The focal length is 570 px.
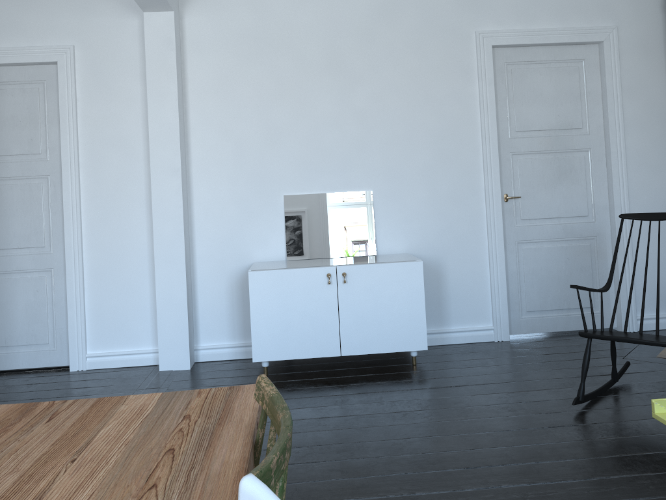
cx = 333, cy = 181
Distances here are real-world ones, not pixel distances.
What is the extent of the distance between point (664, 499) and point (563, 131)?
10.1ft

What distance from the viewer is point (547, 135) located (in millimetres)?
4679

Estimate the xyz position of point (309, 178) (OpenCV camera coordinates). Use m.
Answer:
(-0.19, -0.02, 4.49)

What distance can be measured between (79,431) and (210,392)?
323mm

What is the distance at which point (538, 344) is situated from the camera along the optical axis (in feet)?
14.3

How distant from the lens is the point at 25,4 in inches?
173

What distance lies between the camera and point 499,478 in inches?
93.7

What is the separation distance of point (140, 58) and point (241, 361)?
96.6 inches

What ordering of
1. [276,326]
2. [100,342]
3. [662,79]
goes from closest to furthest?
[276,326]
[100,342]
[662,79]

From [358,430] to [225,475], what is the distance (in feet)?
6.88

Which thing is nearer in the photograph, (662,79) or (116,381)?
(116,381)

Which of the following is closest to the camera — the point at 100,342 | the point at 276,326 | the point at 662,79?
the point at 276,326

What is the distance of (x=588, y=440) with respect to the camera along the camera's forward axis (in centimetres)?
269

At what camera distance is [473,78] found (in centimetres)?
460

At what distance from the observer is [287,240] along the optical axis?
4.43 metres

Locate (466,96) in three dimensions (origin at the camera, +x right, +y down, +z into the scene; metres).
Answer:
(1.07, -0.68, 4.59)

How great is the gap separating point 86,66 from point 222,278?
6.37 feet

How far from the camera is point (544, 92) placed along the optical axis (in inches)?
184

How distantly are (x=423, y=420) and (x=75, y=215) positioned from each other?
295cm

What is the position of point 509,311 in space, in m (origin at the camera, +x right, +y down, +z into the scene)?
(1.42, 1.04, 4.61)

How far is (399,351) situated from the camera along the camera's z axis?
12.9 ft

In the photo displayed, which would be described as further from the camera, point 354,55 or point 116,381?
point 354,55

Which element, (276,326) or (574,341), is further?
(574,341)
